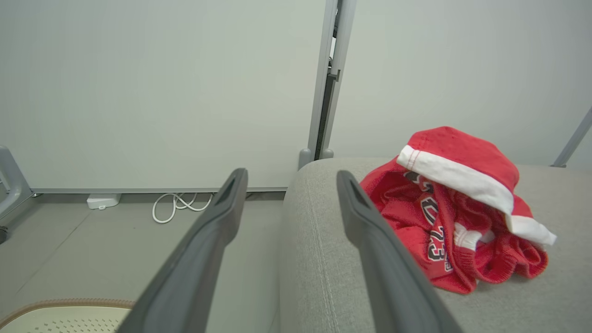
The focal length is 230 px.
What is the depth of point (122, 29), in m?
0.528
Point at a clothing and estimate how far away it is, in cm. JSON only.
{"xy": [469, 231], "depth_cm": 22.1}
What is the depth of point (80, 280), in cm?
54.1
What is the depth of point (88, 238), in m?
0.653
